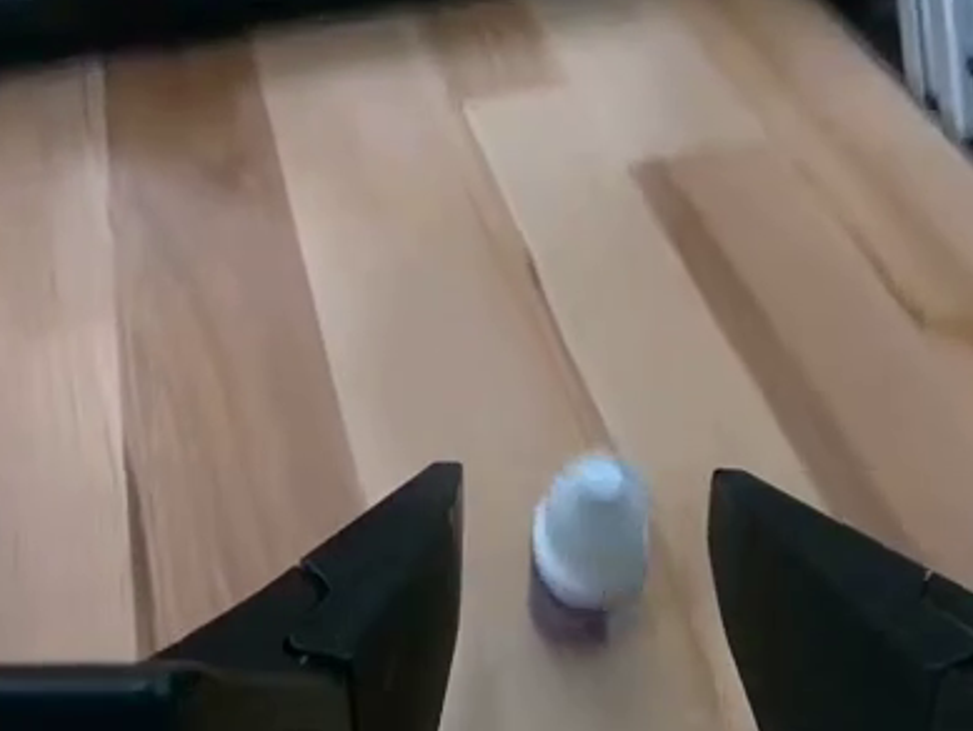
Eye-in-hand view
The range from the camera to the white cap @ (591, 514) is twelve centimetres.
